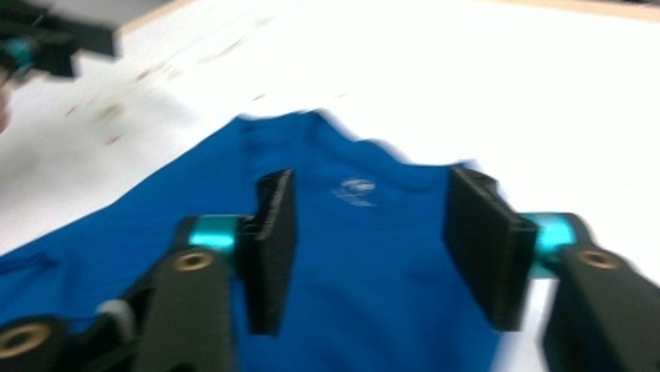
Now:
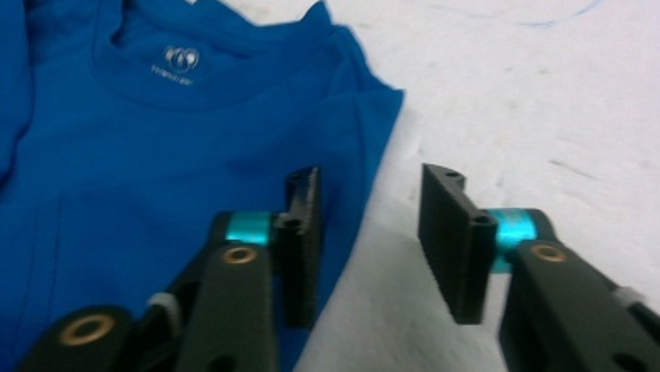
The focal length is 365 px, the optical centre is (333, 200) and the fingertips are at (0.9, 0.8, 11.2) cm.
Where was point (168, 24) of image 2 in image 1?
[342, 158]
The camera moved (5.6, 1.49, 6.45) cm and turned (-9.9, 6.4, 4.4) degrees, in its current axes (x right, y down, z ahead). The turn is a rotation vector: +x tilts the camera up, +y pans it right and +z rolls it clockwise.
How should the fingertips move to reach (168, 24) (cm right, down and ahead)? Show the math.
Same point in image 1: (342, 158)
Lens distortion: small
Without the rotation = (342, 158) rotated by (9.9, -6.4, -4.4) degrees = (295, 93)
Parallax in x = 295 - 168 = 127 px
Pixels from centre = 295 - 333 = -38 px
Depth = (focal length × move right - pixels from centre × move ahead) / parallax = (365 × 5.6 - (-38) × 6.45) / 127 = (2044 - (-245.1)) / 127 = 2289.1 / 127 = 18.0 cm
Right of the camera = (x - centre x) × depth / focal length = (168 - 333) × 18.0 / 365 = -8.1 cm
Down from the camera = (y - centre y) × depth / focal length = (24 - 200) × 18.0 / 365 = -8.7 cm
Offset = (right, down, depth) - fingertips = (-8.1, -8.7, 18.0) - (0.9, 0.8, 11.2) = (-9.0, -9.5, 6.8) cm
Between the fingers? no
